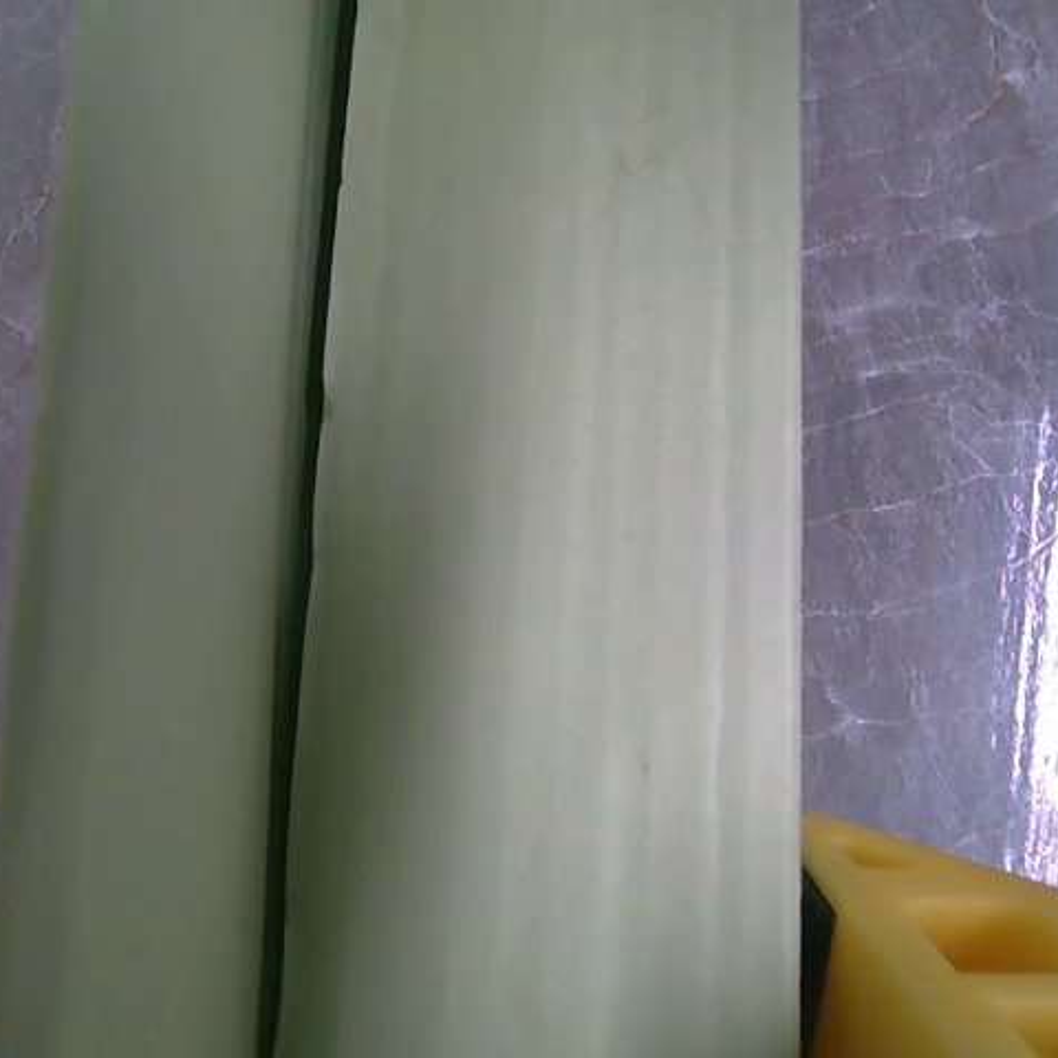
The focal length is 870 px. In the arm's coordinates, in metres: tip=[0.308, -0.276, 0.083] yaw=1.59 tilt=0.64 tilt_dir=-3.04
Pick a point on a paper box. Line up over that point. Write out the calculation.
Paper box: pixel (549, 530)
Spot straight below the gripper: (549, 851)
Offset right in the image ≈ 0.004 m
Offset up in the image ≈ 0.030 m
Image right, in the arm's axes = (cos(yaw), sin(yaw)) = (cos(1.59), sin(1.59)) = (-0.019, 1.000)
Image up, in the arm's axes = (-sin(yaw), cos(yaw)) = (-1.000, -0.019)
Move = offset right · image right + offset up · image up = 0.004 · (-0.019, 1.000) + 0.030 · (-1.000, -0.019) = (-0.030, 0.003) m
Target = tip + move = (0.308, -0.276) + (-0.030, 0.003) = (0.278, -0.273) m
Length of the move = √((-0.030)² + 0.003²) = 0.030 m
Lined up already (within 0.02 m)? 0.030 ≥ 0.02, so no
